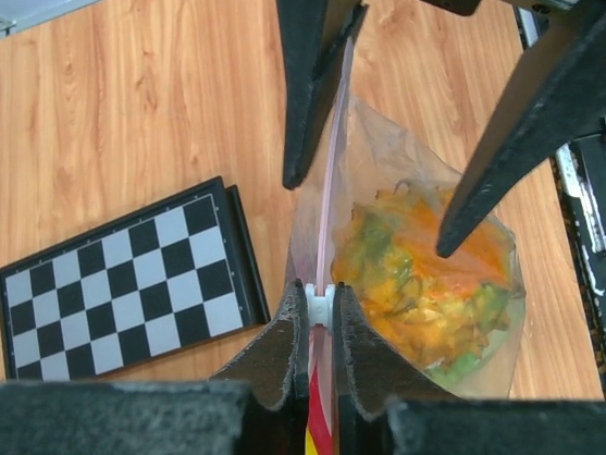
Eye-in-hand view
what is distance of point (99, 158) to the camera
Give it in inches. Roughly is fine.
24 in.
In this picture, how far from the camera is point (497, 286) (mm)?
196 mm.
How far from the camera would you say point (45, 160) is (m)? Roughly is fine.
0.64 m.
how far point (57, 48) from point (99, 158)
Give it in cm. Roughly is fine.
19 cm.
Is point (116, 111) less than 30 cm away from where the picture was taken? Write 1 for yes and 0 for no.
0
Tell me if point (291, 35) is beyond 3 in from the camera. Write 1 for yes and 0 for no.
1
